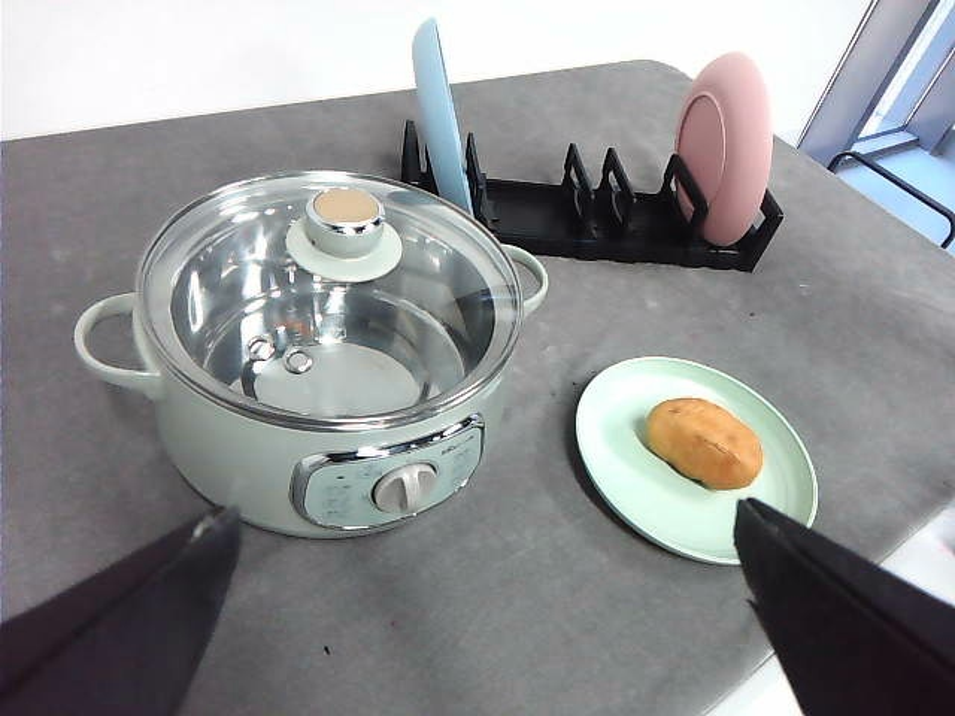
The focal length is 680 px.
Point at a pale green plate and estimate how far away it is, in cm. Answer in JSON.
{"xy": [627, 464], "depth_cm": 55.8}
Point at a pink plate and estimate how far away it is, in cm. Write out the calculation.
Location: (724, 142)
Edge pixels: (723, 55), (723, 245)
Size in the image = 245 - 55 = 190 px
True size: about 19.2 cm
Distance from the camera = focal length * true size / size in the image = 680 * 19.2 / 190 = 68.7 cm
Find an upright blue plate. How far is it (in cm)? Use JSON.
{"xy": [436, 112], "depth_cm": 59.2}
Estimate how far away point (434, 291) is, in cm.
55.2
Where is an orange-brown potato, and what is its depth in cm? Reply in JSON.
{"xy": [702, 442], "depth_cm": 53.1}
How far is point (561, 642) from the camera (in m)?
0.447
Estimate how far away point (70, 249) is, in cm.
61.4
